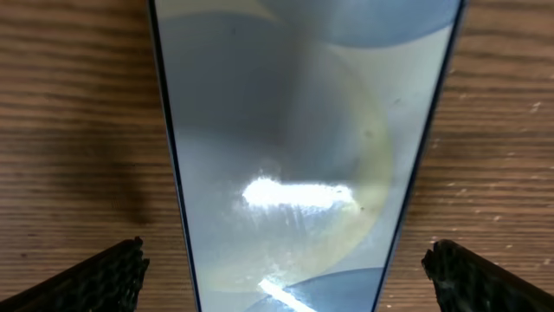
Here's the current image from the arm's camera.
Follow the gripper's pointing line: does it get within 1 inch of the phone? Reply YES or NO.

NO

